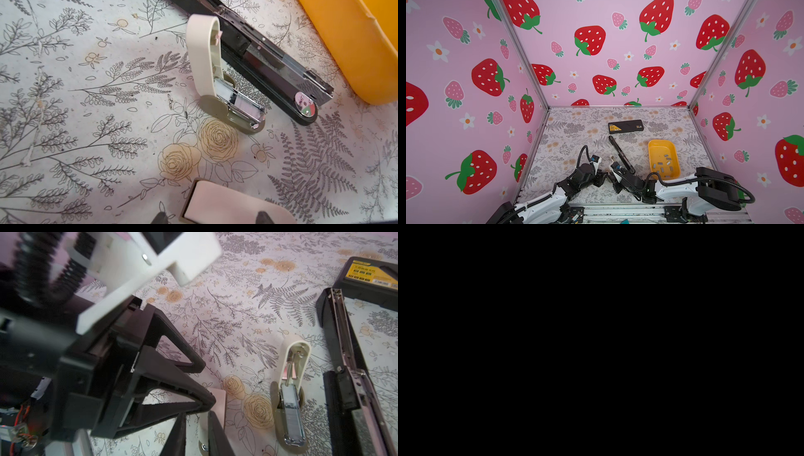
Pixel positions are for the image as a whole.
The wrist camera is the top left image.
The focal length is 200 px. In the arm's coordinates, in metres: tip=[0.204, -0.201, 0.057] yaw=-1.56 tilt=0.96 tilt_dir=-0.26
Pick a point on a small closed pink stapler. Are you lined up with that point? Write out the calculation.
Small closed pink stapler: pixel (223, 214)
Going straight down, the gripper lands at: (196, 221)
Error right in the image ≈ 0.014 m
Error up in the image ≈ 0.003 m
Image right, in the arm's axes = (cos(yaw), sin(yaw)) = (cos(-1.56), sin(-1.56)) = (0.011, -1.000)
Image up, in the arm's axes = (-sin(yaw), cos(yaw)) = (1.000, 0.011)
Move = error right × image right + error up × image up = 0.014 × (0.011, -1.000) + 0.003 × (1.000, 0.011) = (0.003, -0.014) m
New position = tip + move = (0.204, -0.201) + (0.003, -0.014) = (0.207, -0.215) m
Distance to move = √(0.003² + (-0.014)²) = 0.014 m
Lined up (within 0.02 m)? 0.014 < 0.02, so yes
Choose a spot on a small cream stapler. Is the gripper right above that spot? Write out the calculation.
Small cream stapler: pixel (208, 56)
Going straight down, the gripper lands at: (196, 221)
Error right in the image ≈ -0.006 m (measured in the arm's xy plane; from this camera angle, the point appears right of the landing spot)
Error up in the image ≈ 0.085 m
Image right, in the arm's axes = (cos(yaw), sin(yaw)) = (cos(-1.56), sin(-1.56)) = (0.011, -1.000)
Image up, in the arm's axes = (-sin(yaw), cos(yaw)) = (1.000, 0.011)
Move = error right × image right + error up × image up = -0.006 × (0.011, -1.000) + 0.085 × (1.000, 0.011) = (0.085, 0.007) m
New position = tip + move = (0.204, -0.201) + (0.085, 0.007) = (0.289, -0.194) m
Distance to move = √(0.085² + 0.007²) = 0.085 m
Lined up (within 0.02 m)? 0.085 ≥ 0.02, so no
